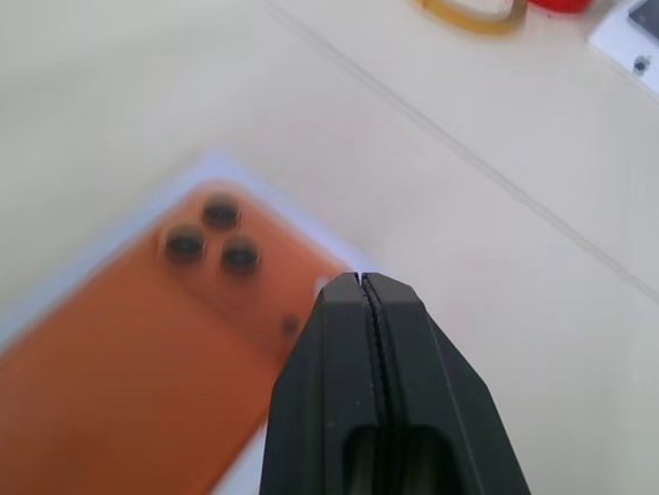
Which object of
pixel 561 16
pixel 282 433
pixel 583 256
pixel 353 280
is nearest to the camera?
pixel 282 433

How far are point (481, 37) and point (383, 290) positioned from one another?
1.150ft

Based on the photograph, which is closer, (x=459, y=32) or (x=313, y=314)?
(x=313, y=314)

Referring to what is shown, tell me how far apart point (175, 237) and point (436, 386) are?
0.500 feet

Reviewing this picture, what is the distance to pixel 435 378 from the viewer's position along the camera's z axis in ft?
0.21

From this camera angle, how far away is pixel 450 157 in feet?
0.93

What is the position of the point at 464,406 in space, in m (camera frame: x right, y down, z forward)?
(0.019, 0.022, 0.062)

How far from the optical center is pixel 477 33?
365mm

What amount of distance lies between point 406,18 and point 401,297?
0.33m

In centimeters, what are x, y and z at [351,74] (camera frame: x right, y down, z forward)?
(1.4, -11.4, 30.0)

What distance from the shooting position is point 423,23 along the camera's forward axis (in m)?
0.35

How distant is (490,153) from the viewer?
295 millimetres

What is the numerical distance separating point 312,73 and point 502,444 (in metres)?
0.27

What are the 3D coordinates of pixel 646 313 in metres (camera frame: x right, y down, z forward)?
(0.180, 0.038, 0.257)

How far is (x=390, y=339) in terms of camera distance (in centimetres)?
7.0

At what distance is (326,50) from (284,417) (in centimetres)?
29.0

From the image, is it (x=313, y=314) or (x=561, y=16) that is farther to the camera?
(x=561, y=16)

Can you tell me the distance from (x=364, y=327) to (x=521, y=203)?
23.8 centimetres

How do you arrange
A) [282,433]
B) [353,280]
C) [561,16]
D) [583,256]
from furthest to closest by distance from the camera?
1. [561,16]
2. [583,256]
3. [353,280]
4. [282,433]

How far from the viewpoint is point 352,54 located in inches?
12.25

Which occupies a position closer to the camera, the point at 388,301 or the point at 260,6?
the point at 388,301

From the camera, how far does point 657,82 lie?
0.38 meters

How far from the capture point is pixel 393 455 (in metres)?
0.06
